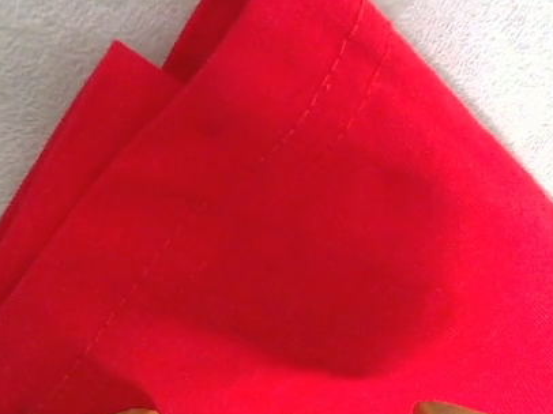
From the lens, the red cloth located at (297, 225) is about 94 millimeters away.
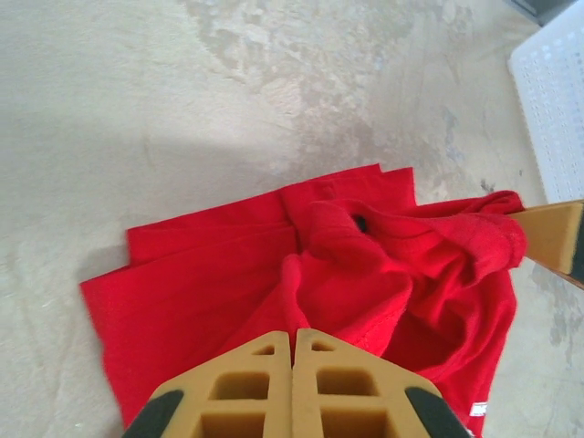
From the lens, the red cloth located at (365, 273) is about 153 millimeters away.
